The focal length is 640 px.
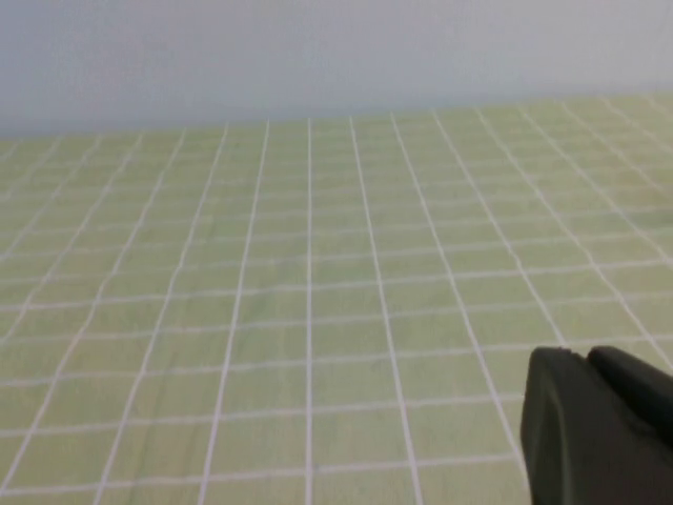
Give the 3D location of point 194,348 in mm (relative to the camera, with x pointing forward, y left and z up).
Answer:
(378, 82, -49)

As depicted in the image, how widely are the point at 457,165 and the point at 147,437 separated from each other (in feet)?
1.266

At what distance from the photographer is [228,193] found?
22.39 inches

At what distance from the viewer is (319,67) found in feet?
2.336

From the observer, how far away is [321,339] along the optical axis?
0.378 metres

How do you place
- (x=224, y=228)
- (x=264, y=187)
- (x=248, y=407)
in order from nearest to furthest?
(x=248, y=407) < (x=224, y=228) < (x=264, y=187)

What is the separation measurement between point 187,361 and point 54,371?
2.99 inches

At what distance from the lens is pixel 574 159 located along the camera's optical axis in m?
0.584

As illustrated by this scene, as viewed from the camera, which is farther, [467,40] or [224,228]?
[467,40]

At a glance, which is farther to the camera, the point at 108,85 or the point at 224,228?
the point at 108,85

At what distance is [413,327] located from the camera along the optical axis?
1.255 ft

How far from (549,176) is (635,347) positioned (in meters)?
0.236

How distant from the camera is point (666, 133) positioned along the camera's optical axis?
0.627m

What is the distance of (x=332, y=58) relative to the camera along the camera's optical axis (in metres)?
0.708

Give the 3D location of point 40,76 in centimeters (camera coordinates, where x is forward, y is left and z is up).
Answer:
(69.9, 31.7, 20.7)

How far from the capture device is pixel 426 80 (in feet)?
2.377

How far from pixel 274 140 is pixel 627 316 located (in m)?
0.415

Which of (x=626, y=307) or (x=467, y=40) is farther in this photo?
(x=467, y=40)

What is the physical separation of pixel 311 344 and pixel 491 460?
0.125 meters

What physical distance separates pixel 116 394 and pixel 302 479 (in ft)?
0.400

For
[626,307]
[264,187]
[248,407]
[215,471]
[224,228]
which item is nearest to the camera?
[215,471]

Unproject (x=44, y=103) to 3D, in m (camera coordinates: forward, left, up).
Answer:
(0.715, 0.320, 0.181)

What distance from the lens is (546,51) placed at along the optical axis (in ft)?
2.339
